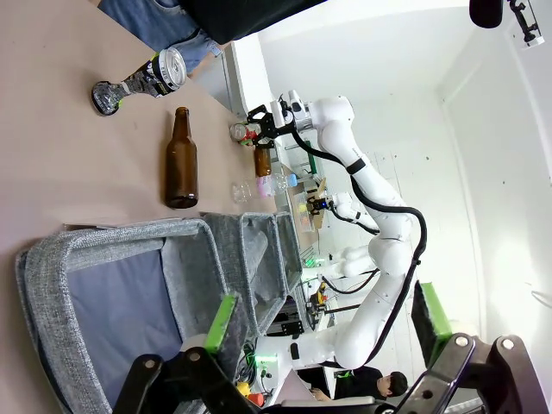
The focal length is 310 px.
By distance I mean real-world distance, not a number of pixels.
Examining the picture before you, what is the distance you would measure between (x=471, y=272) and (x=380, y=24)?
2693mm

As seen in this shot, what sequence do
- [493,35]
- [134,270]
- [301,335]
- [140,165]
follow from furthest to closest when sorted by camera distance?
[493,35]
[301,335]
[140,165]
[134,270]

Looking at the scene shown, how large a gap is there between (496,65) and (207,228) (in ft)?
8.790

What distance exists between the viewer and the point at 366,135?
331.2 centimetres

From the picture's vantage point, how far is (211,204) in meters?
0.671

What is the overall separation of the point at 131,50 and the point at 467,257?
3551 mm

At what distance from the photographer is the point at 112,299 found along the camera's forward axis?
1.072ft

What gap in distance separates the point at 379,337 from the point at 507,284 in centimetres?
242.0

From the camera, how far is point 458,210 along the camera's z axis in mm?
3026

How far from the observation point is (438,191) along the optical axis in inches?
121.82

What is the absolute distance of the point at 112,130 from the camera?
39.1cm

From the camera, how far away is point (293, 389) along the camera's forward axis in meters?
1.118

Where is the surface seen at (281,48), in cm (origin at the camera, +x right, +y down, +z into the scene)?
(4.3, -132.8, 231.1)

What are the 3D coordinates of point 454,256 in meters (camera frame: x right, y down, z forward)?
(1.952, 0.492, 3.028)

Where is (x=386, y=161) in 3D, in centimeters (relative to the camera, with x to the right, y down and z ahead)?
(121.1, -54.8, 325.4)

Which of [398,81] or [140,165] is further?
[398,81]

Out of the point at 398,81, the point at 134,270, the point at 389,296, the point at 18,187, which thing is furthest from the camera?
the point at 398,81

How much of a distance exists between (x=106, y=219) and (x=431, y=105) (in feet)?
11.839

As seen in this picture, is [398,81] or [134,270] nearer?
[134,270]

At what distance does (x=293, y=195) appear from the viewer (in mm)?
2104

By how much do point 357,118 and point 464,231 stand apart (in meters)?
1.743

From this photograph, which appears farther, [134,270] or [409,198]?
[409,198]

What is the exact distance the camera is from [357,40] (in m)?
2.239
